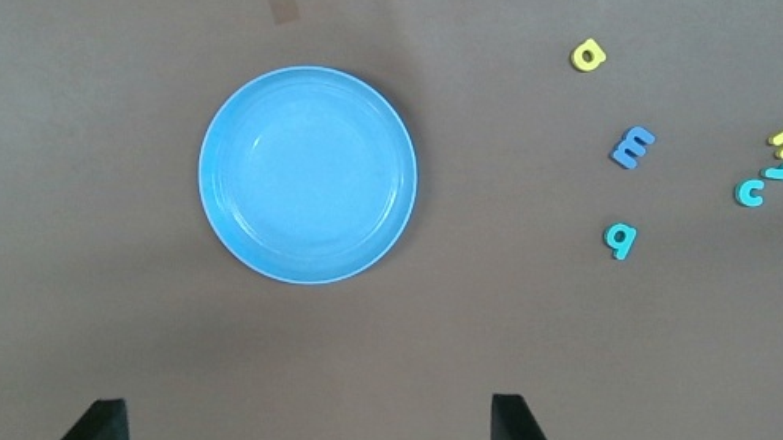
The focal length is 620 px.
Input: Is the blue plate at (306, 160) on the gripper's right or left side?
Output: left
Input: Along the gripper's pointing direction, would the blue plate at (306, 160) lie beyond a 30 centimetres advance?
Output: yep
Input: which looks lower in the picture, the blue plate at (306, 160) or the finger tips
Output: the finger tips
